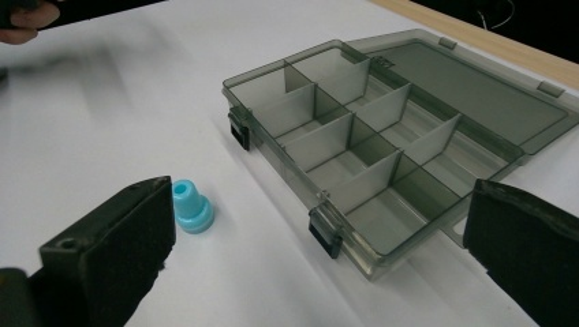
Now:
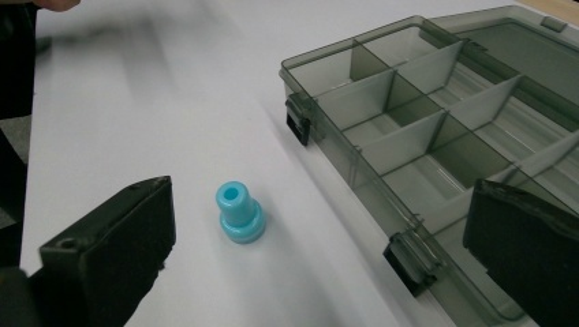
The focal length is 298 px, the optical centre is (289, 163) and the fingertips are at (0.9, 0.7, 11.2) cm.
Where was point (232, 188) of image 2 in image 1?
[181, 185]
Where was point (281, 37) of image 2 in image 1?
[227, 60]
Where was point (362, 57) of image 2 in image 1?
[292, 75]
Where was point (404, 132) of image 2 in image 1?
[321, 131]
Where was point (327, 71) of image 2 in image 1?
[264, 88]
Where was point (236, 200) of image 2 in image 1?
[185, 194]
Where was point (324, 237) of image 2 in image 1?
[263, 222]
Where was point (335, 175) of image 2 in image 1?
[273, 172]
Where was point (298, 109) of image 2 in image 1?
[237, 120]
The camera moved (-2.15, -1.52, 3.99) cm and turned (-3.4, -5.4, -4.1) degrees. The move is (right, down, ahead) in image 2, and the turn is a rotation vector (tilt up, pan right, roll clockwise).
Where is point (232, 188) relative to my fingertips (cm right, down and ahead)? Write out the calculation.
Same point in image 1: (181, 185)
Lens distortion: small
Corrected for the turn = (181, 185) rotated by (3.4, 5.4, 4.1) degrees = (211, 160)
Shift in y = 160 - 188 = -28 px
Pixels from centre = 160 - 163 = -3 px
Depth = (focal length * move down - pixels from centre * move ahead) / shift = (298 * (-1.52) - (-3) * 3.99) / (-28) = (-452.96 - (-11.97)) / (-28) = -440.99 / (-28) = 15.7 cm
Right of the camera = (x - centre x) * depth / focal length = (232 - 289) * 15.7 / 298 = -3.0 cm
Down from the camera = (y - centre y) * depth / focal length = (188 - 163) * 15.7 / 298 = 1.3 cm
From the fingertips = (right, down, depth) - fingertips = (-3.0, 1.3, 15.7) - (0.9, 0.7, 11.2) = (-3.9, 0.6, 4.5) cm
If I closed now, would that point be between the fingertips? no
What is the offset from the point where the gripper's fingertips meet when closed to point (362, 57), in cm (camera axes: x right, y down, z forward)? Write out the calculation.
Same point in image 1: (292, 75)
Lens distortion: small
Corrected for the turn = (292, 75) rotated by (3.4, 5.4, 4.1) degrees = (328, 56)
Shift in x = 328 - 362 = -34 px
Pixels from centre = 328 - 289 = 39 px
Depth = (focal length * move right - pixels from centre * move ahead) / shift = (298 * (-2.15) - 39 * 3.99) / (-34) = (-640.7 - 155.61) / (-34) = -796.31 / (-34) = 23.4 cm
Right of the camera = (x - centre x) * depth / focal length = (362 - 289) * 23.4 / 298 = 5.7 cm
Down from the camera = (y - centre y) * depth / focal length = (57 - 163) * 23.4 / 298 = -8.3 cm
From the fingertips = (right, down, depth) - fingertips = (5.7, -8.3, 23.4) - (0.9, 0.7, 11.2) = (4.8, -9.0, 12.2) cm
If I closed now, would that point be between the fingertips? no
